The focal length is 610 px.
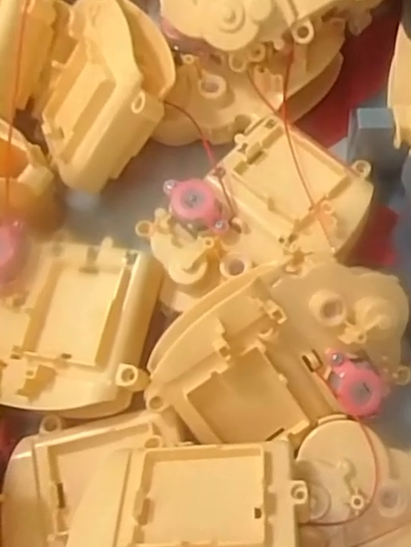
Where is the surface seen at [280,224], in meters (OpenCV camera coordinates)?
(0.033, -0.021, 0.259)

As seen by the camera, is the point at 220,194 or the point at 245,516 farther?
the point at 220,194

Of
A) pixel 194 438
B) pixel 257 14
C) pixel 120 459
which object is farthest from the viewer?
pixel 257 14

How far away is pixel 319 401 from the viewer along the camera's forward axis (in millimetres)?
233

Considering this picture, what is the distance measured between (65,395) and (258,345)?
7.5 centimetres

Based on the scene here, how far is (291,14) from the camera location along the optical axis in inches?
10.11

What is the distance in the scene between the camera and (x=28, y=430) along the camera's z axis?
0.249 metres

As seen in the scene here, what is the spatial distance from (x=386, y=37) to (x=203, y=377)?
0.203 metres

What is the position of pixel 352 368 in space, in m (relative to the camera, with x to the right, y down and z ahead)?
(0.056, 0.036, 0.224)

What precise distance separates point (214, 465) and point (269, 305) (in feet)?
0.190

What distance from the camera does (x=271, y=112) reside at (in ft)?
0.923

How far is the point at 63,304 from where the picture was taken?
24.9 cm

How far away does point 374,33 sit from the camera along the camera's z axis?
0.309 meters

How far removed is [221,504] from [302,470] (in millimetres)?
37

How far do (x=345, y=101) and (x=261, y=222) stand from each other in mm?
90

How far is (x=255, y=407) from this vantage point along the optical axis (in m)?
0.230

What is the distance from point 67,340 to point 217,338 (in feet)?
0.208

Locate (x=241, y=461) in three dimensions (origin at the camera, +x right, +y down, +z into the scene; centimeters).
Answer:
(1.2, 6.2, 19.7)

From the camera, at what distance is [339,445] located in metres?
0.217

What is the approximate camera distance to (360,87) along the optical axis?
0.304 metres

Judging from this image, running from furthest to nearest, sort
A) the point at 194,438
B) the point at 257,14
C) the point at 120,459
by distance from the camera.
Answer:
1. the point at 257,14
2. the point at 194,438
3. the point at 120,459

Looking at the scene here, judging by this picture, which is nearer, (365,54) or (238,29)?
(238,29)

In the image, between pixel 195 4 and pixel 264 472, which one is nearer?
pixel 264 472
